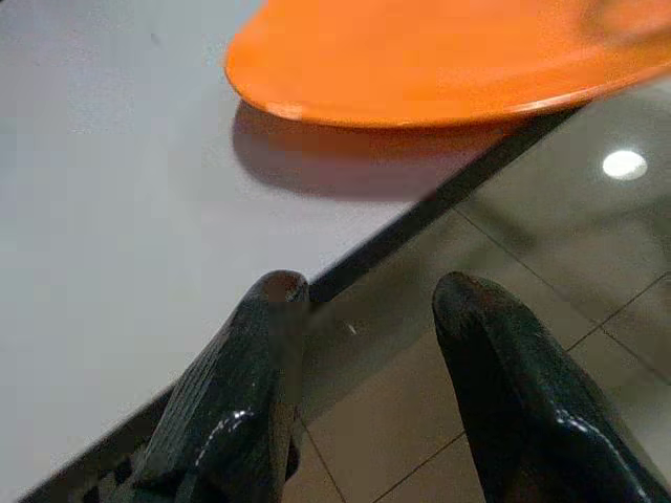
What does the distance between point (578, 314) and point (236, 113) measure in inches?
29.97

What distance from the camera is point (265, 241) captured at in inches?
5.82

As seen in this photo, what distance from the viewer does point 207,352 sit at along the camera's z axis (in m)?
0.068

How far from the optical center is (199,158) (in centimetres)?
18.7

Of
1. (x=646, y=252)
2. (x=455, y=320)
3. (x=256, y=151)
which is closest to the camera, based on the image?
(x=455, y=320)

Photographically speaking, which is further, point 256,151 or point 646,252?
point 646,252

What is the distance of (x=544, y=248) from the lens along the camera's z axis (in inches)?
32.44

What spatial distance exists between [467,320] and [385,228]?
6.3 centimetres

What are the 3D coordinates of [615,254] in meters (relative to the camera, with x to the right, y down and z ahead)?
(0.520, 0.008, 0.791)

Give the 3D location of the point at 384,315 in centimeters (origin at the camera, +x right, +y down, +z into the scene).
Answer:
(9.3, 13.3, 86.0)

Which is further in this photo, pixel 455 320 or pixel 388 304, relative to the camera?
pixel 388 304

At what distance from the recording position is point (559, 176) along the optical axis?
0.871 metres

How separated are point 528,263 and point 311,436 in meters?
0.530

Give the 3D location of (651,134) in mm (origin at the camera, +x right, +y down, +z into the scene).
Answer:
(630, -231, 850)

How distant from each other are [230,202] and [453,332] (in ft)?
0.353

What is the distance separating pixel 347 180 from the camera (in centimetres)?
15.5

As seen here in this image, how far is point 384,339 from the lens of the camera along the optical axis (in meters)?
0.840

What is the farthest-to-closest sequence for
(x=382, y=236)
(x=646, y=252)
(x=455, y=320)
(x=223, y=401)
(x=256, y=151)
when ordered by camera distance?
(x=646, y=252) → (x=256, y=151) → (x=382, y=236) → (x=455, y=320) → (x=223, y=401)

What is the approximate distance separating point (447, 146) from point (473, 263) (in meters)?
0.740

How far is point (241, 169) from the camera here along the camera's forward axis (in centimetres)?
17.5

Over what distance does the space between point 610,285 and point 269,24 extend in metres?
0.790

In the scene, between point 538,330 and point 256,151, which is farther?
point 256,151

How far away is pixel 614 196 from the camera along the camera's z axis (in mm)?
828
